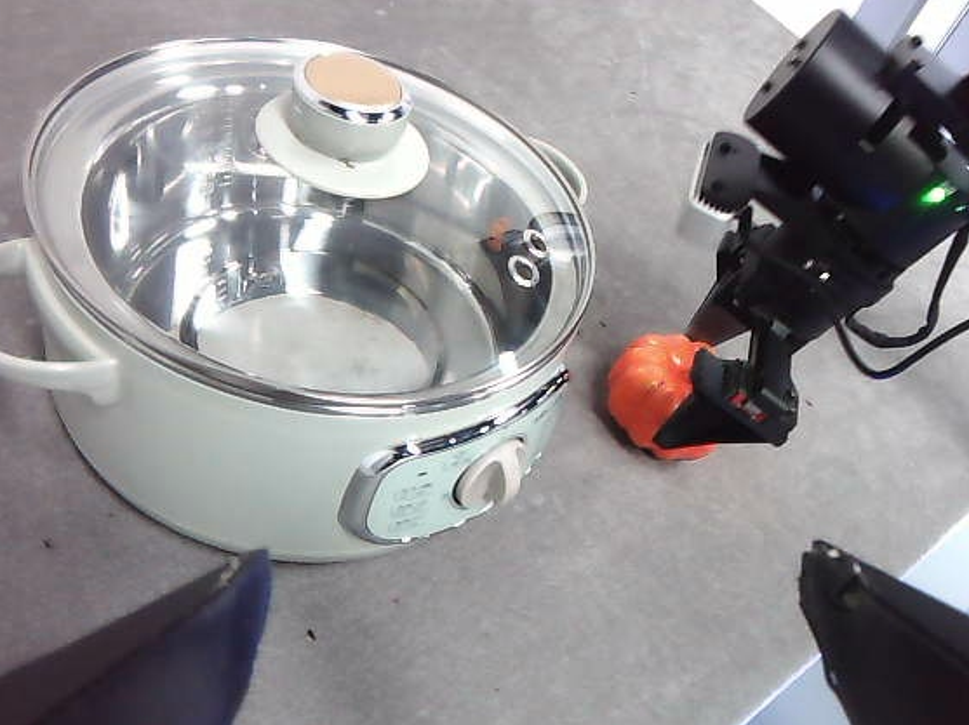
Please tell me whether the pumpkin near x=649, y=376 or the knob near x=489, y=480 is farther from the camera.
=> That's the pumpkin.
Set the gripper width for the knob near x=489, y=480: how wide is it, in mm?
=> Around 36 mm across.
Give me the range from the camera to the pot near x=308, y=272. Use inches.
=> It's 18.8 in away.
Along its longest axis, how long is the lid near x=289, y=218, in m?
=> Around 0.231 m, longest side.
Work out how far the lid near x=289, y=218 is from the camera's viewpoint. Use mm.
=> The depth is 450 mm.
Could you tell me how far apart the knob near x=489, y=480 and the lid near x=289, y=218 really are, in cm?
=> Straight line: 20.9 cm.
